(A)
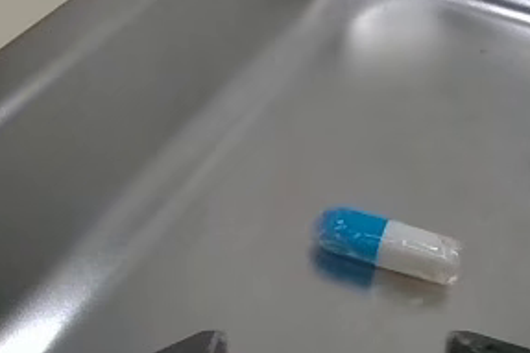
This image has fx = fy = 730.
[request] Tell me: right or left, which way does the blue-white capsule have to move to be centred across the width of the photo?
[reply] left
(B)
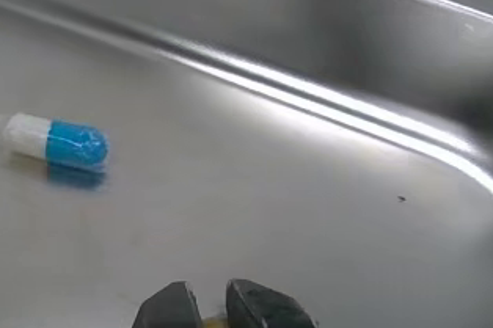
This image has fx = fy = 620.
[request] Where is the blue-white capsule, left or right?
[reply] left
